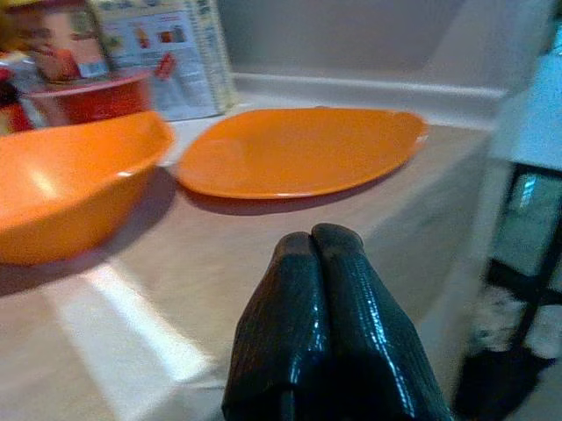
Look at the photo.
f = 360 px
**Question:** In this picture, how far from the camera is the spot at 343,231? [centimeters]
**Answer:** ~8.8 centimetres

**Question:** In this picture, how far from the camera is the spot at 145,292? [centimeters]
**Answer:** ~19.5 centimetres

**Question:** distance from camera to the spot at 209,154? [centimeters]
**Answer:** ~34.1 centimetres

